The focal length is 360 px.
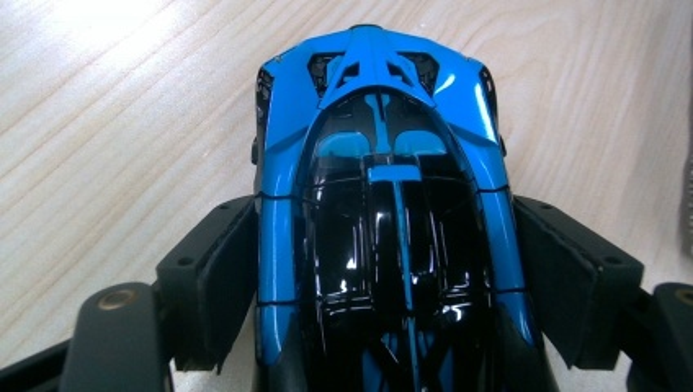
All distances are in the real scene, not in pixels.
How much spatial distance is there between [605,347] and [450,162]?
0.153 ft

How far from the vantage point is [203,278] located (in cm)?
6.3

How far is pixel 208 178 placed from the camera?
0.114m

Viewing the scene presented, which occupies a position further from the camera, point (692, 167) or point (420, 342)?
point (692, 167)

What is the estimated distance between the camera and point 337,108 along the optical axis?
8.8 cm

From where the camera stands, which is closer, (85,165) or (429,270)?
(429,270)

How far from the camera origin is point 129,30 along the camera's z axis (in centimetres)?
13.5

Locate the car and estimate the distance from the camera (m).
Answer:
(384,164), 0.083 m

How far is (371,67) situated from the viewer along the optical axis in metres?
0.090

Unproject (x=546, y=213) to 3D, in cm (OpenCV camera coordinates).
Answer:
(4.6, 0.4, 8.1)

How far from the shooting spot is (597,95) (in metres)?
0.129

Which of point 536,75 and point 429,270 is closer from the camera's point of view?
point 429,270

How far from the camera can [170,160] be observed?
4.57 inches

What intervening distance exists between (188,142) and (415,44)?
0.079m

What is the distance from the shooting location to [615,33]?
0.140 m

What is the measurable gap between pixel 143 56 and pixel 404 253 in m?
0.122

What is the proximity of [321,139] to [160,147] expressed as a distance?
0.208 ft

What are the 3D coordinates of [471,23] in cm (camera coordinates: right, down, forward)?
(5.0, -6.9, 14.0)
